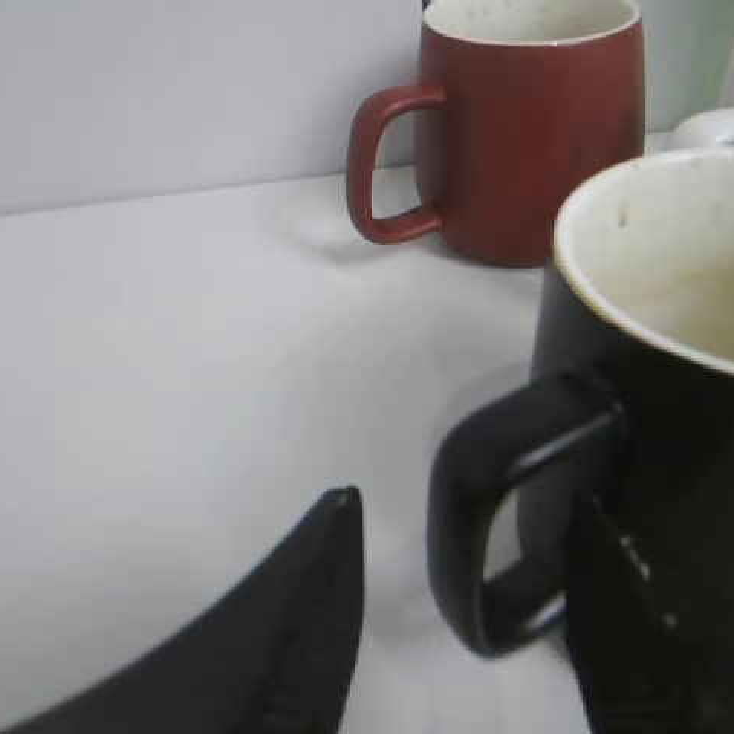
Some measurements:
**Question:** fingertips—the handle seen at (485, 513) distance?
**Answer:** 6 millimeters.

